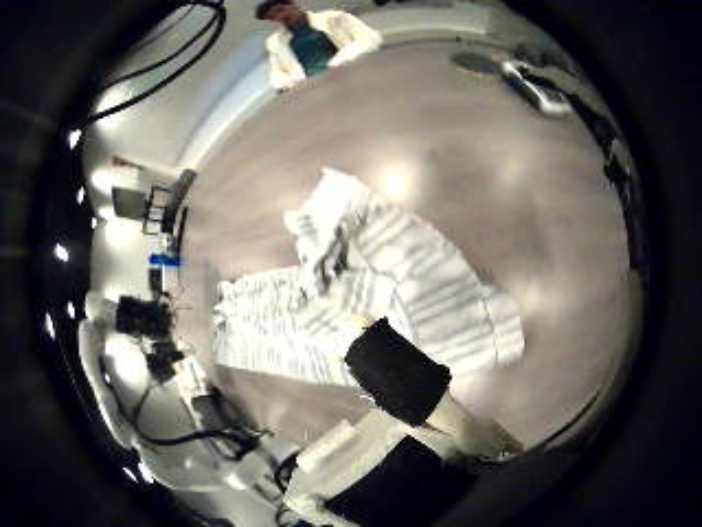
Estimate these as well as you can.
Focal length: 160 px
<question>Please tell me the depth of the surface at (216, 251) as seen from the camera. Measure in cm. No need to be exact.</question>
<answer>about 49 cm</answer>
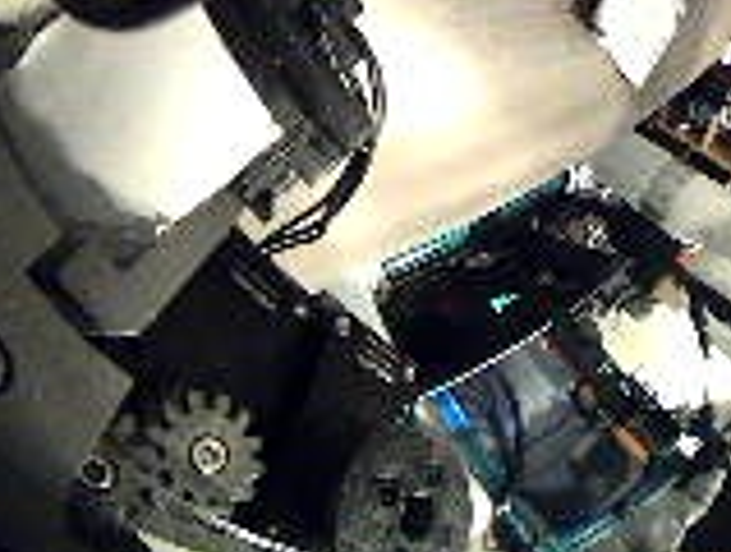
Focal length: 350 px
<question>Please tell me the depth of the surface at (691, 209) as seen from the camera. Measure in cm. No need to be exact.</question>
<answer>about 34 cm</answer>
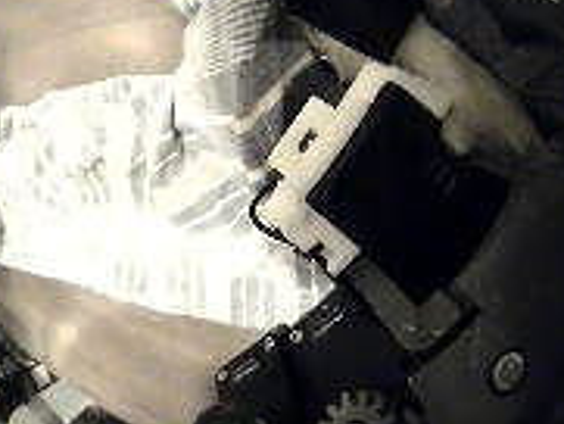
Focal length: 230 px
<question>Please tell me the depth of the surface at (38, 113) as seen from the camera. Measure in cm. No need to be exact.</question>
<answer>about 17 cm</answer>
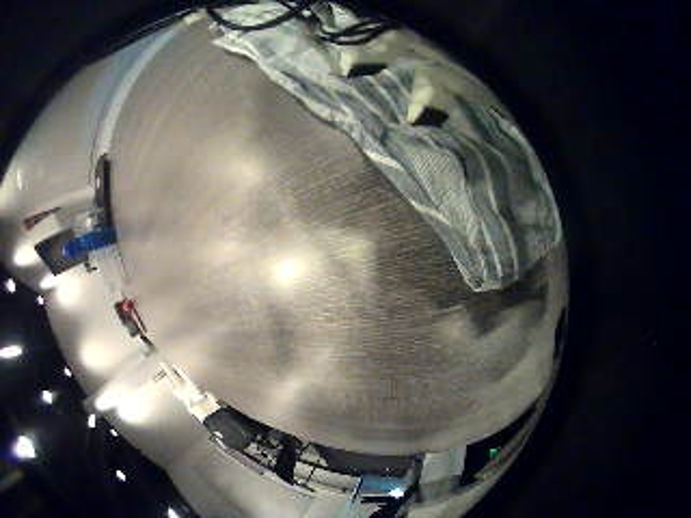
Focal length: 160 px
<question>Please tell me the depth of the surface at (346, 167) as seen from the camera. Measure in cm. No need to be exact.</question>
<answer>about 6 cm</answer>
